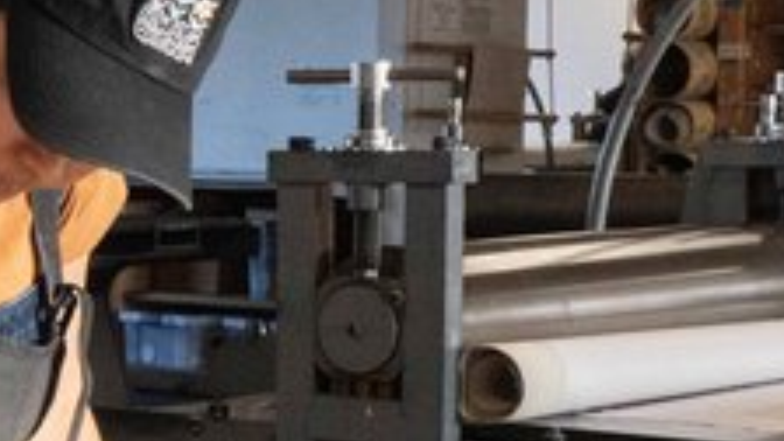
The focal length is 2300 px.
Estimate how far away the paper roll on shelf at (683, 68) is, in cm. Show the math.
Edge pixels: (652, 77), (716, 76)
Real size ≈ 20.2 cm
Size in pixels = √((716 - 652)² + (77 - 76)²) = 64 px
Distance = focal length × real size / size in pixels = 2300 × 20.2 / 64 = 725.9 cm
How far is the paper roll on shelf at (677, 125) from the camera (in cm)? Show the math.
Edge pixels: (640, 128), (714, 128)
Real size ≈ 23.5 cm
Size in pixels = 714 - 640 = 74 px
Distance = focal length × real size / size in pixels = 2300 × 23.5 / 74 = 730.4 cm
